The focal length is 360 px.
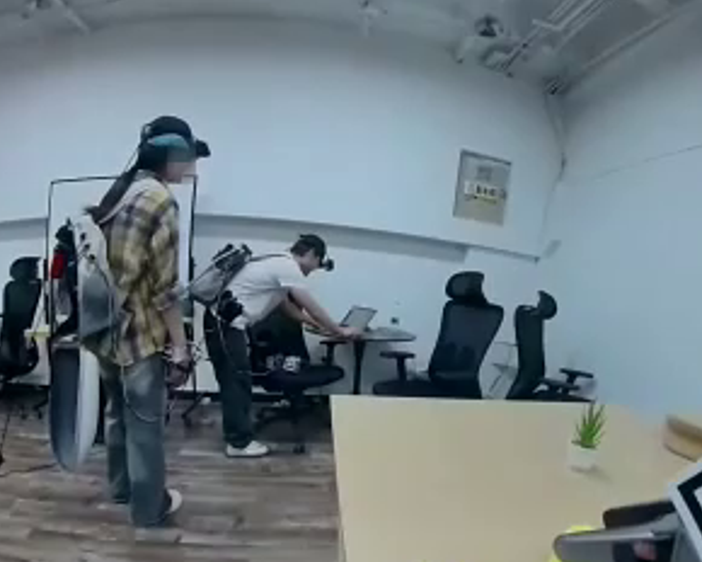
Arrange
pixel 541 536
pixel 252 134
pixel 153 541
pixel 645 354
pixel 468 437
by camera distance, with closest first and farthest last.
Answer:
pixel 541 536 → pixel 468 437 → pixel 153 541 → pixel 645 354 → pixel 252 134

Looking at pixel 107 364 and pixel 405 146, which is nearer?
pixel 107 364

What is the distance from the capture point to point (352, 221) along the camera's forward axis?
2876 millimetres

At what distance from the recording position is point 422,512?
1.300 ft

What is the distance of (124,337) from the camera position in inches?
48.51

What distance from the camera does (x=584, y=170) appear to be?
258.8cm

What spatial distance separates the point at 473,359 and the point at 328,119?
2079mm

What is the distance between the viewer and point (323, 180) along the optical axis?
286.1cm

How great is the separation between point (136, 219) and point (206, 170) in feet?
5.697

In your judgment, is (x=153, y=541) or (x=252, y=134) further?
(x=252, y=134)

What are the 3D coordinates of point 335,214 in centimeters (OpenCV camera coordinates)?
(-12.2, -50.3, 286.9)

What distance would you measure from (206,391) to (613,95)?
3856mm

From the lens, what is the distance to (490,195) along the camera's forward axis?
9.643 feet

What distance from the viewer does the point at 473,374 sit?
1.883m

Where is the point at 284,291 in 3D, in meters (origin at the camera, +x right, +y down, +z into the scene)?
(-0.378, 0.056, 2.133)

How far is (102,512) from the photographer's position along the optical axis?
1.332 meters

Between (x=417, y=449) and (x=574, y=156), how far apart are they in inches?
120.37

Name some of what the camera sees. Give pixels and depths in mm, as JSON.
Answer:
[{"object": "person", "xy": [141, 320], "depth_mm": 1252}]
